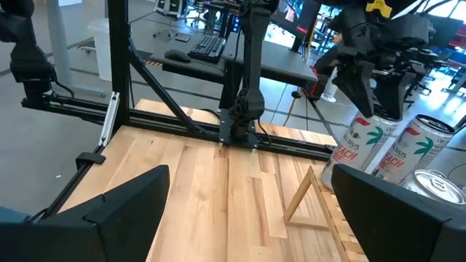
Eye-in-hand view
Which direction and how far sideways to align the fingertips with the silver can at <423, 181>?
That's 0.223 metres to the right.
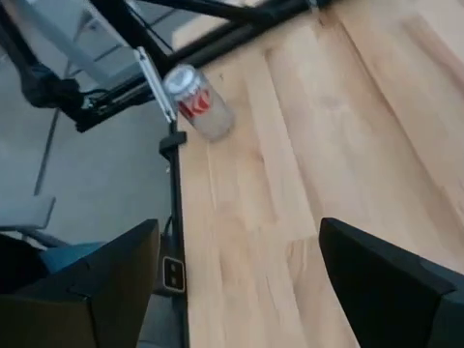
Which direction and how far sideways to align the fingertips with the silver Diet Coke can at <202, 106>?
That's 0.029 metres to the left.
